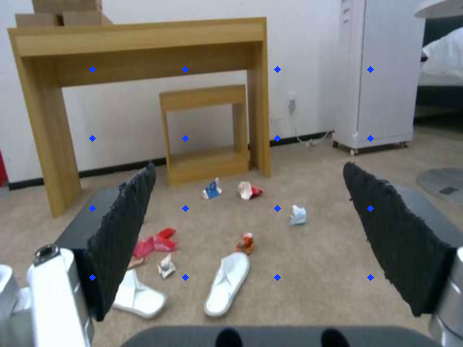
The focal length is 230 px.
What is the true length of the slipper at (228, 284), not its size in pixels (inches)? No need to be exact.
At full length, the slipper at (228, 284) measures close to 9 inches.
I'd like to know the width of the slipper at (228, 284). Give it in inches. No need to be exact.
The width across the slipper at (228, 284) works out to 4 inches.
